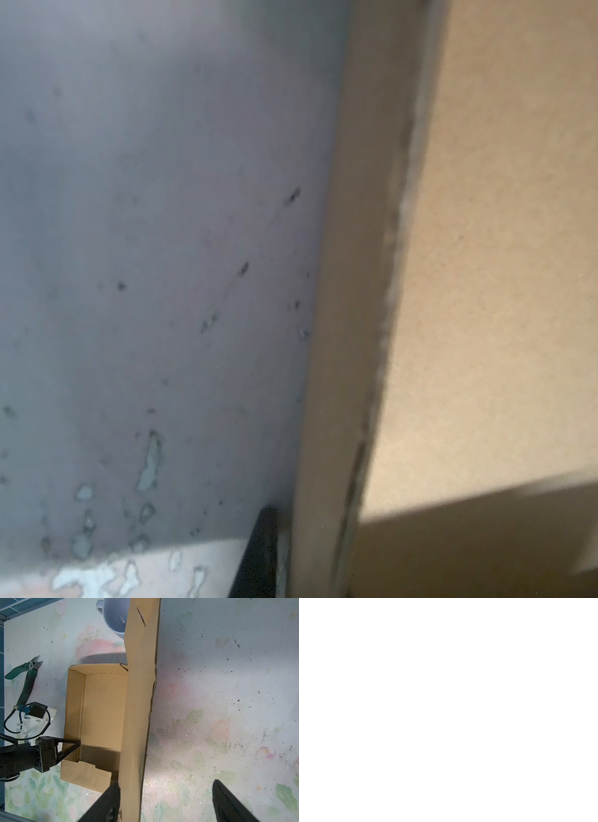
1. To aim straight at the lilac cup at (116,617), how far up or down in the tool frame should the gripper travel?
14.5cm up
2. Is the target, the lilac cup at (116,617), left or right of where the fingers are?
left
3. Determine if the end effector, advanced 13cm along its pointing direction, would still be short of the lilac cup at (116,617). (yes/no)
yes
